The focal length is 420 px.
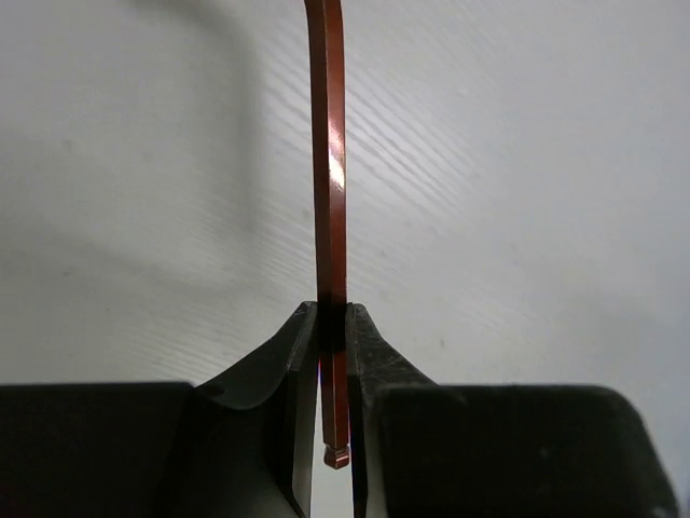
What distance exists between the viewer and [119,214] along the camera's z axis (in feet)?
0.506

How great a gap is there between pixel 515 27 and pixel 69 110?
0.636ft

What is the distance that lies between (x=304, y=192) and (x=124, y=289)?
0.081 metres

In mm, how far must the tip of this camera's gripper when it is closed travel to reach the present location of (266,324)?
50

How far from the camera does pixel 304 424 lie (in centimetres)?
10.5

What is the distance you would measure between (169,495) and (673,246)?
35.5 centimetres

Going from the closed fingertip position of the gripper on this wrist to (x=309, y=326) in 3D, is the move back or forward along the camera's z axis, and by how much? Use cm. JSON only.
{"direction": "back", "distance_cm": 3.2}

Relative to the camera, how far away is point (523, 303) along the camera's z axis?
0.815 ft

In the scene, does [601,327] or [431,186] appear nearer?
[431,186]

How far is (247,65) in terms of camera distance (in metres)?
0.158

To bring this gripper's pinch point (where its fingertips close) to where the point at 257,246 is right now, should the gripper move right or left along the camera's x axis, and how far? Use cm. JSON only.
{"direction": "left", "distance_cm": 3.2}

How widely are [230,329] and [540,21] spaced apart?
20.8cm

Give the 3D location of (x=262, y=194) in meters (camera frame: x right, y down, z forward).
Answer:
(-0.035, -0.029, 0.173)

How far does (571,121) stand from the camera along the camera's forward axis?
228 mm

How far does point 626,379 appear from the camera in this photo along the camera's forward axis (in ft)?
1.021

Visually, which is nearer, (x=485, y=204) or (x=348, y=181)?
(x=348, y=181)

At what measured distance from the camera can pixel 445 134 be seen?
0.199 metres

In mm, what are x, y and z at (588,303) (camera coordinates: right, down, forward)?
(156, 25, 272)

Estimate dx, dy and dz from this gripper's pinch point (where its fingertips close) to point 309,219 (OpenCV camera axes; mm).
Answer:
(-11, -36, 34)

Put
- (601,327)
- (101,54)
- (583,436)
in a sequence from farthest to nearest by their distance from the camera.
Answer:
(601,327) > (101,54) > (583,436)

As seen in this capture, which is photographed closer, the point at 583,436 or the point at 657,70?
the point at 583,436

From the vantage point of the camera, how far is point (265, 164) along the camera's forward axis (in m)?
0.170

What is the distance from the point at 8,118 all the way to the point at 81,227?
0.040 m

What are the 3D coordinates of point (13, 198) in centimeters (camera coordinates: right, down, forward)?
(-11.3, -2.3, 14.0)

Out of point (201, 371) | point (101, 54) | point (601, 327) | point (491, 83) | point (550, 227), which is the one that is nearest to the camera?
point (101, 54)

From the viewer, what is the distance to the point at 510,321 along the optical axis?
0.812 ft

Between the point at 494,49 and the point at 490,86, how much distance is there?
17 millimetres
